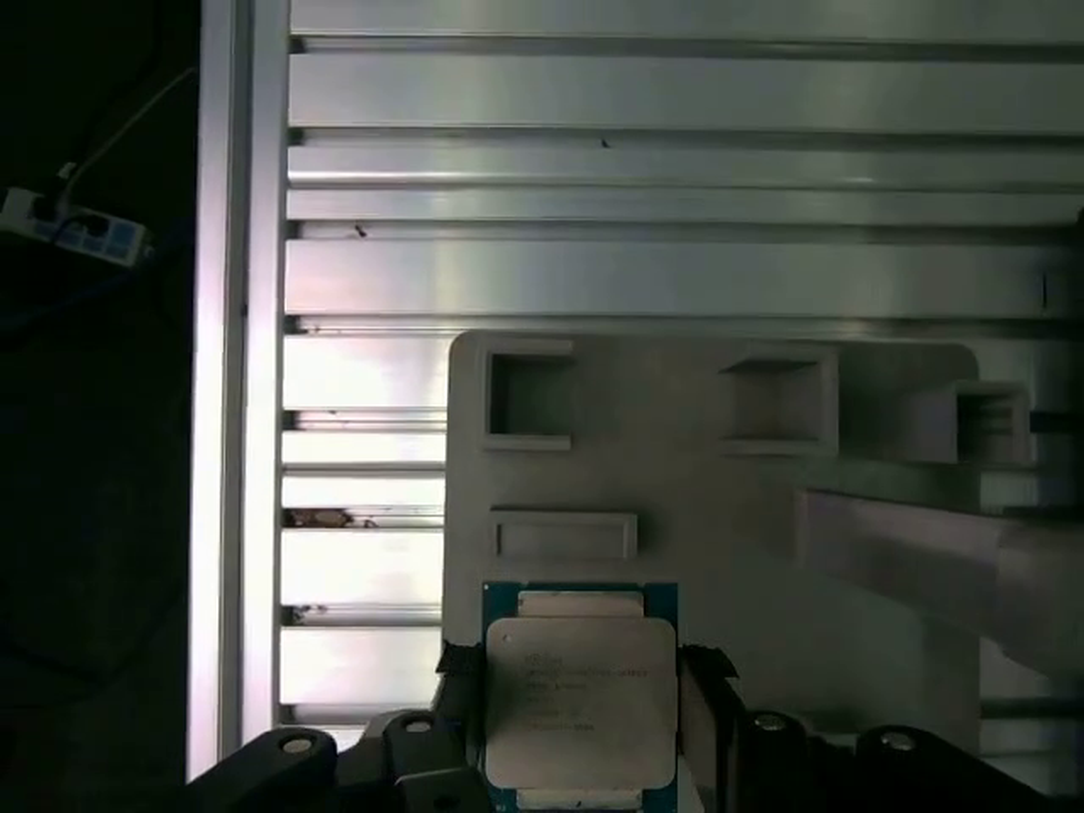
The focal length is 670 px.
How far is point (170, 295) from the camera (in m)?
1.076
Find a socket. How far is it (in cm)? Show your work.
Location: (122, 244)
Edges: (68, 249), (80, 208)
Size in pixels = √((80 - 68)² + (249 - 208)²) = 43 px
Actual size ≈ 6.8 cm
Depth = focal length · actual size / size in pixels = 670 · 6.8 / 43 = 106.0 cm
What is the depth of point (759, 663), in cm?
26.8
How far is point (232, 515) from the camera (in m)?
0.275
